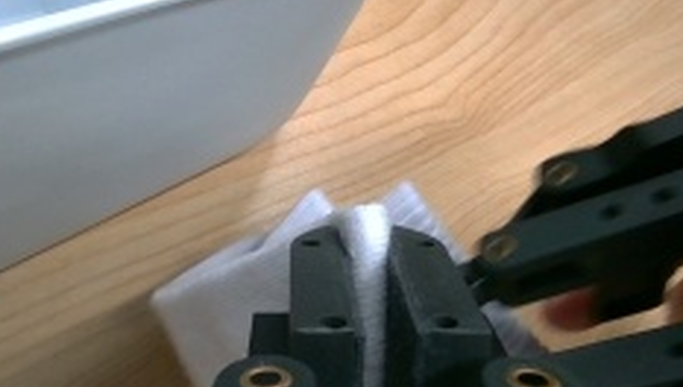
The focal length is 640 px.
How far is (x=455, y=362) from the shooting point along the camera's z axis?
81mm

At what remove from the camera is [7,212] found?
17.6 cm

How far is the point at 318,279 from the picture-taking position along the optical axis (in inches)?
3.71

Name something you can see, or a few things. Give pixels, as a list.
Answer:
- sock (244,291)

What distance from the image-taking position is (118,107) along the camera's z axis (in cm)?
17.4

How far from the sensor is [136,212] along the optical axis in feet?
0.775

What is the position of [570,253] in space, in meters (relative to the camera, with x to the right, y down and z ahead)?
(0.059, 0.016, 0.170)

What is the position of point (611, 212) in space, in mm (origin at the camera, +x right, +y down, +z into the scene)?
(71, 5, 174)

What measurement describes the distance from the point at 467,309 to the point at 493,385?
0.017 metres

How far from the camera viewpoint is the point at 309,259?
0.108m

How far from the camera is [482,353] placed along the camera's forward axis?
0.268 feet

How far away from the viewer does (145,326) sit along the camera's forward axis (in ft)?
0.696
